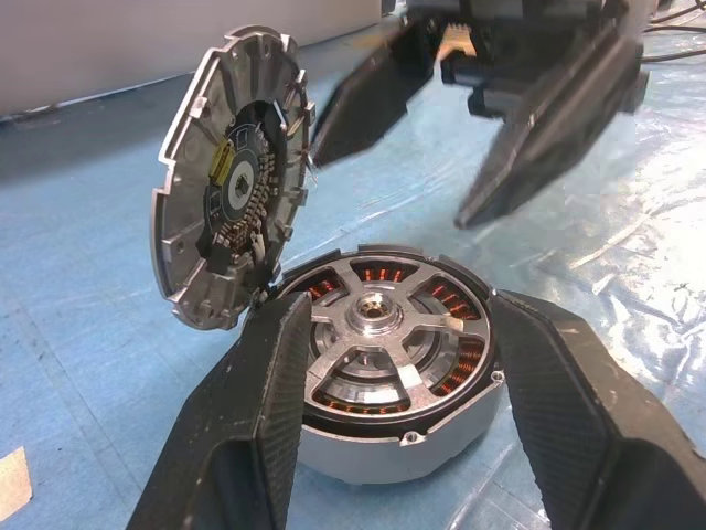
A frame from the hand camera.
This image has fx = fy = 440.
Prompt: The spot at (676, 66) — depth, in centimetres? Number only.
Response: 53.2

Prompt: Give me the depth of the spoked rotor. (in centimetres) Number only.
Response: 14.6

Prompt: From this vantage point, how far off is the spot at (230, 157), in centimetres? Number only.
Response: 12.2

